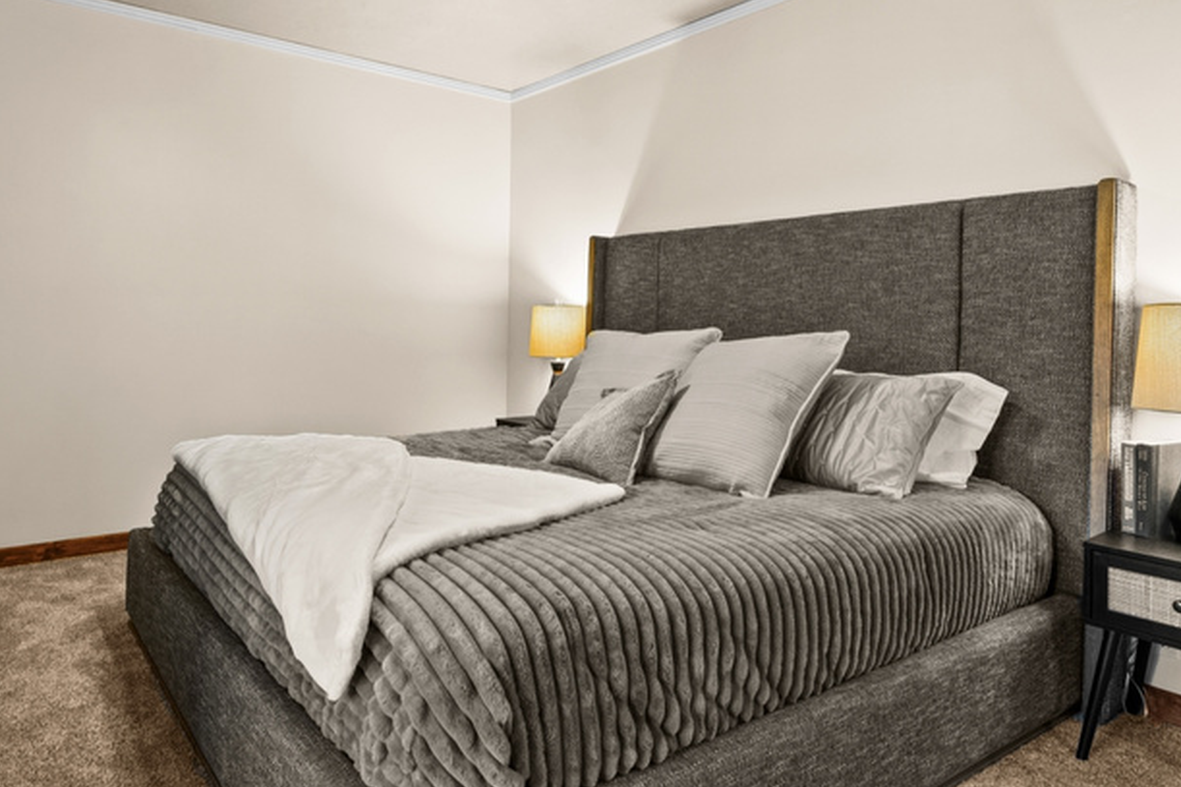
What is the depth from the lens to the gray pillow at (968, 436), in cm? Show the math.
Edges: (970, 373), (955, 488)
Actual size parallel to the image plane ~ 35.0 cm
Size in pixels = sqrt((970 - 955)**2 + (488 - 373)**2) = 116 px
Focal length ~ 830 px
Distance from the camera = focal length * actual size / size in pixels = 830 * 35.0 / 116 = 250.4 cm
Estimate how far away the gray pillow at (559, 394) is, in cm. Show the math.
Edges: (573, 357), (542, 432)
Actual size parallel to the image plane ~ 33.3 cm
Size in pixels = sqrt((573 - 542)**2 + (432 - 357)**2) = 81 px
Distance from the camera = focal length * actual size / size in pixels = 830 * 33.3 / 81 = 341.2 cm
